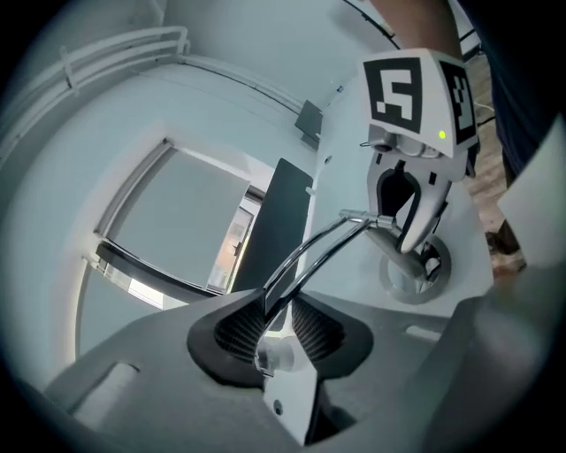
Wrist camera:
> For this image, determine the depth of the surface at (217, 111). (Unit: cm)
Seen from the camera, the surface at (217, 111) lies at a depth of 71.7 centimetres.
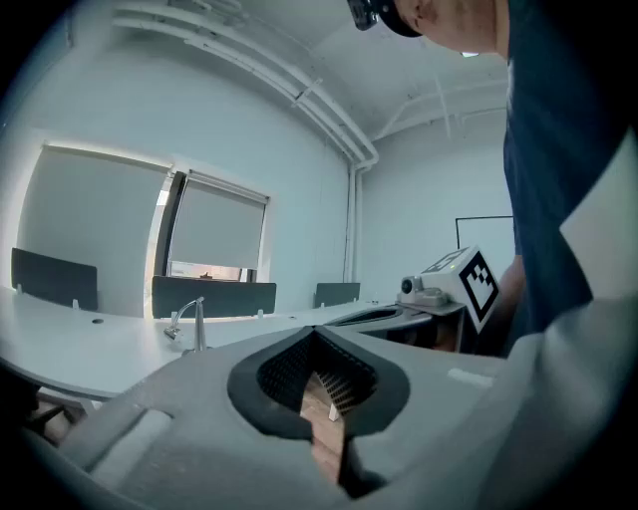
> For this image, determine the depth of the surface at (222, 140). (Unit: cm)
Seen from the camera, the surface at (222, 140) lies at a depth of 86.2 centimetres.
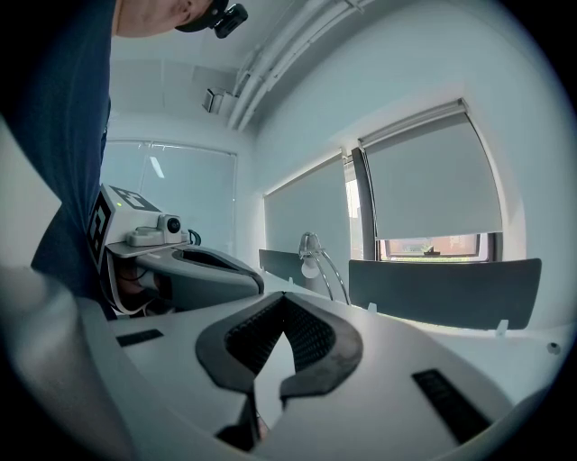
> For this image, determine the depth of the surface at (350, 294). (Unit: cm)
Seen from the camera, the surface at (350, 294) lies at a depth of 61.2 centimetres.
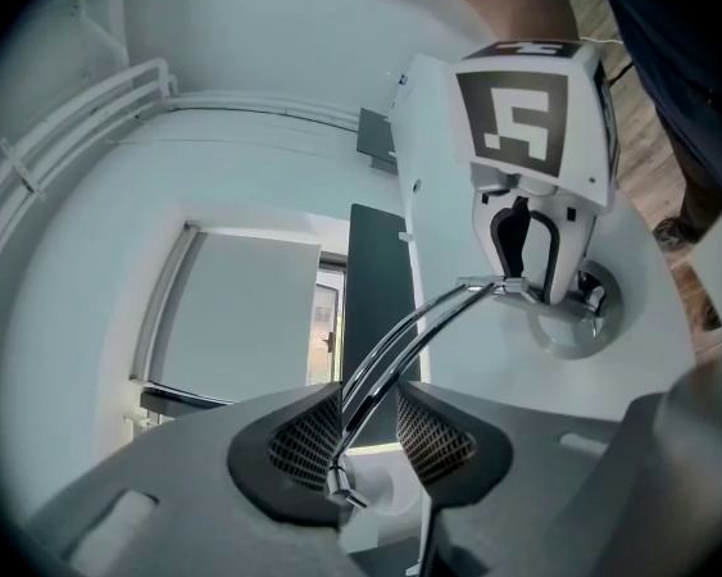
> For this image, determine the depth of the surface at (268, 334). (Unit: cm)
Seen from the camera, the surface at (268, 334) lies at a depth of 69.9 centimetres.
